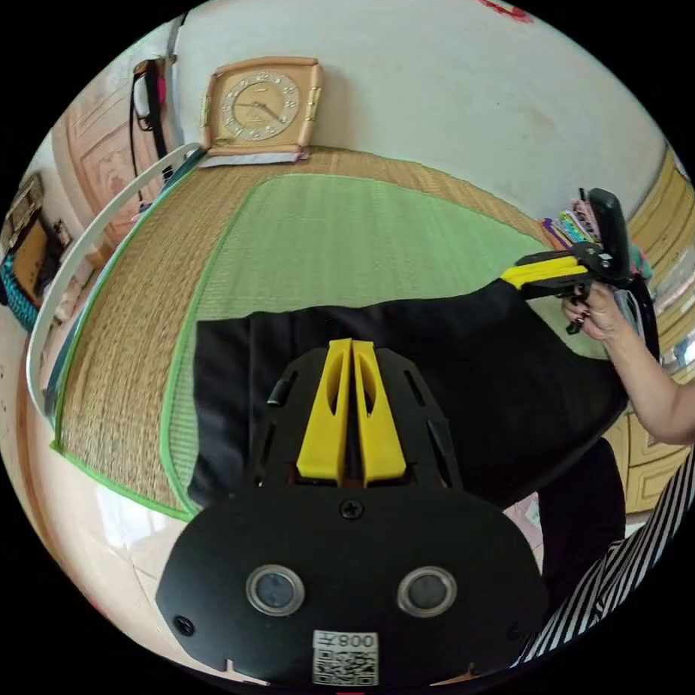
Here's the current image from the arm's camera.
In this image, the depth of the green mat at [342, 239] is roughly 330 millimetres.
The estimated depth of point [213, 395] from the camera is 171 millimetres.
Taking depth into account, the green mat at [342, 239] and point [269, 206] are 172 millimetres apart.
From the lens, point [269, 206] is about 344 millimetres away.
